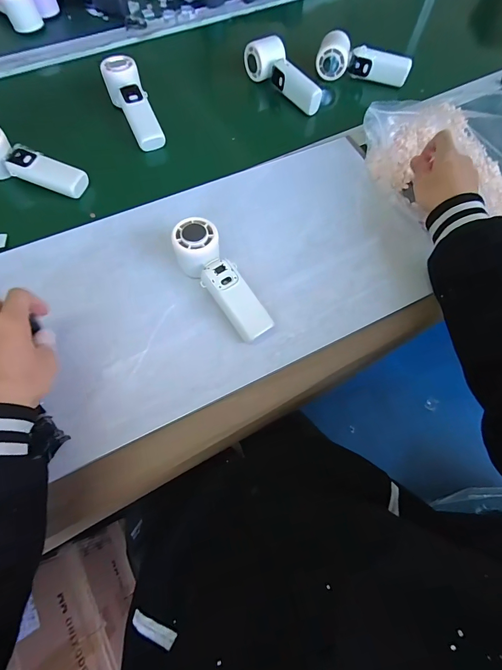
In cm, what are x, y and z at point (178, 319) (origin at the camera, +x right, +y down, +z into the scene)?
(-9.1, -2.0, 42.3)

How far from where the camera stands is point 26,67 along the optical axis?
0.608 meters

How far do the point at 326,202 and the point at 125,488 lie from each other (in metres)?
0.457

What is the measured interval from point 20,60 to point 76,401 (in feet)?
2.104

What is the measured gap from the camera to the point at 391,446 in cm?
113.4

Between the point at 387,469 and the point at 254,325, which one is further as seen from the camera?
the point at 387,469

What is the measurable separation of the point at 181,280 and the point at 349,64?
0.539m

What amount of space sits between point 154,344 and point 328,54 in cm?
60.5

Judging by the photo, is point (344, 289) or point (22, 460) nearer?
point (22, 460)

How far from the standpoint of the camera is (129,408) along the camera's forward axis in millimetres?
375

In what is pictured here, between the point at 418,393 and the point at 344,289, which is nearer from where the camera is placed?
the point at 344,289

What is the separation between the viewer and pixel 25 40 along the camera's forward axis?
670 mm

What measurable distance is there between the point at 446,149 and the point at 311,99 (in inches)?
10.55

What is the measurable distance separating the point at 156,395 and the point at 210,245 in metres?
0.187

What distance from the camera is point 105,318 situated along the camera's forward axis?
0.420 meters

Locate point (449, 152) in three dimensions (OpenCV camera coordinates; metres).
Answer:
(0.244, -0.224, 0.415)

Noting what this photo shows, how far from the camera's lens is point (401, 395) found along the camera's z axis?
3.785 feet

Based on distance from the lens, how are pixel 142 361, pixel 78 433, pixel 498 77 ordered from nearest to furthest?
1. pixel 78 433
2. pixel 142 361
3. pixel 498 77

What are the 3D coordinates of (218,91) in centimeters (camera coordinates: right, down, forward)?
(-8.4, -62.3, 86.6)

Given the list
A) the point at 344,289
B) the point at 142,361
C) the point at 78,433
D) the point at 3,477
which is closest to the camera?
the point at 3,477

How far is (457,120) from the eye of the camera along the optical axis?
1.860 feet

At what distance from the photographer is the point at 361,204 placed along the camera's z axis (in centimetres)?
49.9

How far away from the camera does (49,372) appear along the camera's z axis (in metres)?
0.309
